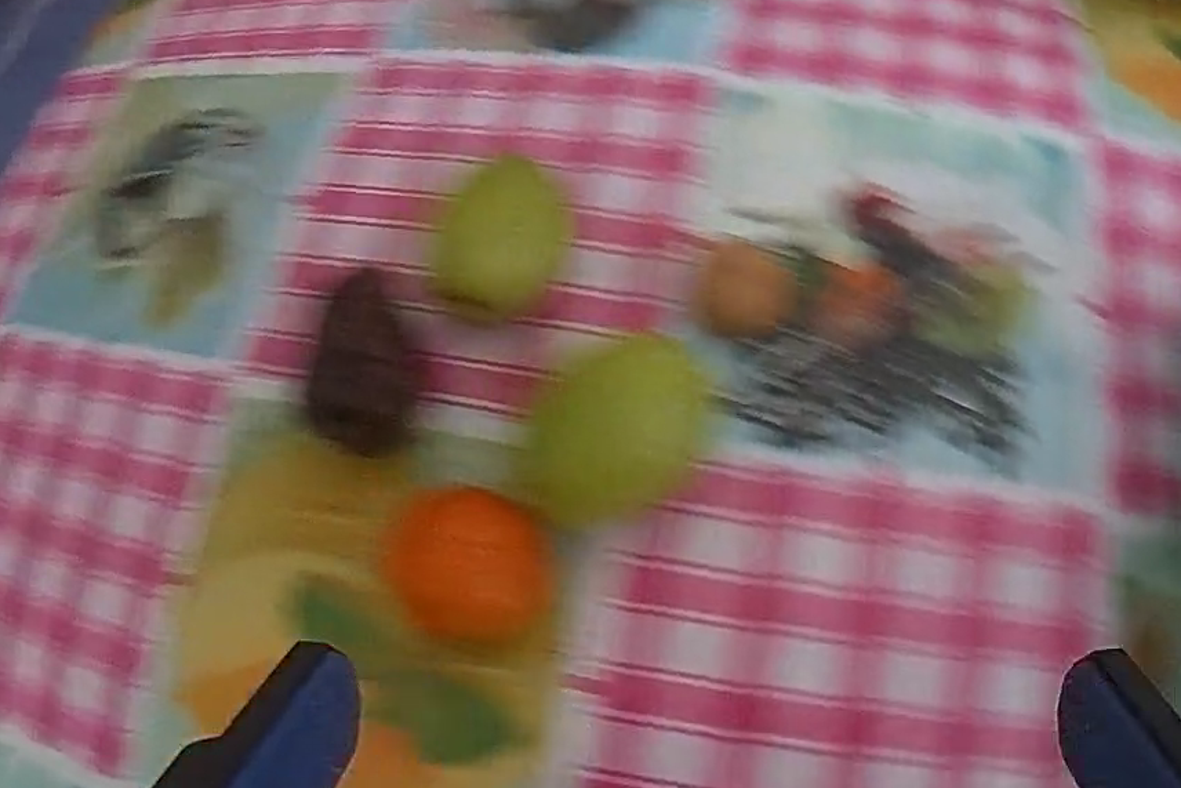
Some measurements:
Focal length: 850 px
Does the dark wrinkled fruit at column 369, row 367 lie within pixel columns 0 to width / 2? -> Yes.
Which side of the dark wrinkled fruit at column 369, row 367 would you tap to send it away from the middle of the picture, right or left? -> Right.
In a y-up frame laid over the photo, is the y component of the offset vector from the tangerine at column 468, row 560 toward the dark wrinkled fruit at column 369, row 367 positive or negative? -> Positive.
